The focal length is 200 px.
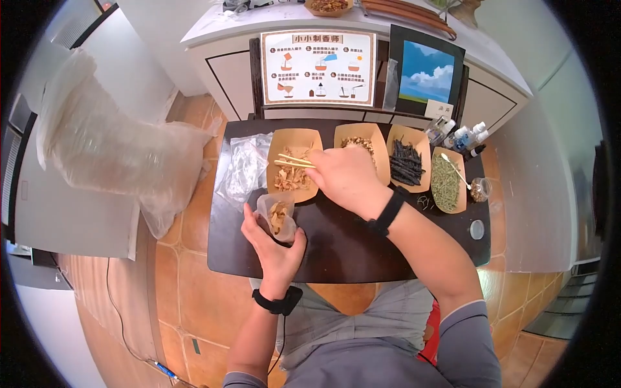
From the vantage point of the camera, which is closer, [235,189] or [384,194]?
[384,194]

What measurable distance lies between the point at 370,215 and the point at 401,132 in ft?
0.988

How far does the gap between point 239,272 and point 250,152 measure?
27.2 cm

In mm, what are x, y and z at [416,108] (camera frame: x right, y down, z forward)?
(310, -228, 452)

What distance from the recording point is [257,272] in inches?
15.95

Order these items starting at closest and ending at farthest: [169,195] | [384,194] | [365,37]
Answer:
[384,194]
[365,37]
[169,195]

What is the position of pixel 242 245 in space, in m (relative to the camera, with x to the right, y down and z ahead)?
(-0.139, 0.121, 0.420)

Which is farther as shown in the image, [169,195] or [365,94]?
[169,195]

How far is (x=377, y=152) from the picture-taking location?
0.437 metres

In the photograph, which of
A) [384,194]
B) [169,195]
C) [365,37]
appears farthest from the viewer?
[169,195]

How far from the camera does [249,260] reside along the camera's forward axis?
0.408 meters

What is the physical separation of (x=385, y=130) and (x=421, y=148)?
112mm

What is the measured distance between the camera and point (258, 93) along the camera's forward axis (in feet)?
1.576

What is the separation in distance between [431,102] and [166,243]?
1.474 metres

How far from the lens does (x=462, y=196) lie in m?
0.385

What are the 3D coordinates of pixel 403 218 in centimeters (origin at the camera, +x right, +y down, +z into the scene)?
(13.7, 3.8, 24.9)

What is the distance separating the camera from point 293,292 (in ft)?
1.254

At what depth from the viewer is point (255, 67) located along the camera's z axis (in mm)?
432

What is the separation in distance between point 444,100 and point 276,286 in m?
0.632

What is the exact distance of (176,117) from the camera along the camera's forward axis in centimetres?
118.4

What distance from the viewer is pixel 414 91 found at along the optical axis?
0.420m

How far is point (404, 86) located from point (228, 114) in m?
0.701

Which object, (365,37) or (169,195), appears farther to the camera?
(169,195)
